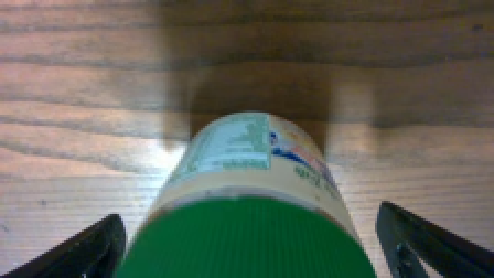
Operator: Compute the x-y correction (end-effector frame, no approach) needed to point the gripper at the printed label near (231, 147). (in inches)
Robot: 0.1 in left and 1.5 in up
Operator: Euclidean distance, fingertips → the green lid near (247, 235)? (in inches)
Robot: Around 1.9 in
